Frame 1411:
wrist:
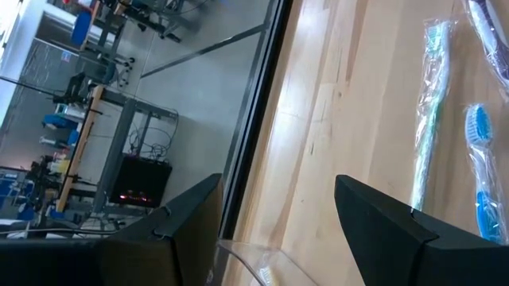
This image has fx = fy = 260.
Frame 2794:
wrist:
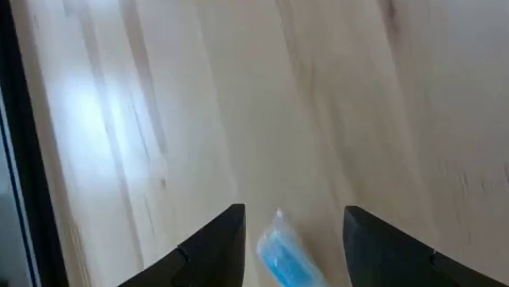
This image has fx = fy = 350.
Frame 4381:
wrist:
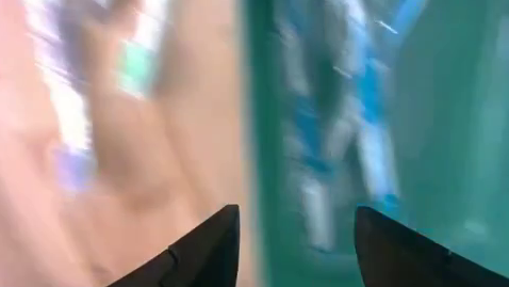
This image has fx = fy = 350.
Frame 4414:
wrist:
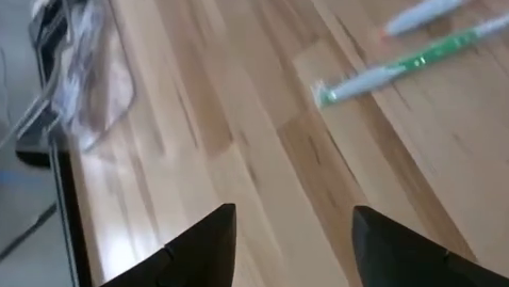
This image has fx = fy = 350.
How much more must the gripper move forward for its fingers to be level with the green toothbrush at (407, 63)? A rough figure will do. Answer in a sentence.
The axial distance from the jaws to the green toothbrush at (407, 63) is 18 cm.
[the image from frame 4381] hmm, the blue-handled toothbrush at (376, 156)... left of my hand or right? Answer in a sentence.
With the gripper as reference, the blue-handled toothbrush at (376, 156) sits to the right.
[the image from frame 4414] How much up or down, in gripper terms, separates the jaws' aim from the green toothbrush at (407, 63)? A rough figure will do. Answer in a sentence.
The vertical component of the green toothbrush at (407, 63)'s offset from the gripper axis, in the wrist image, is 4 cm up.
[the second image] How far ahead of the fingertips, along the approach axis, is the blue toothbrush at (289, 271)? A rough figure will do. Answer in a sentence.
Depth-wise, along the approach, the blue toothbrush at (289, 271) lies in front of the fingers by 4 cm.
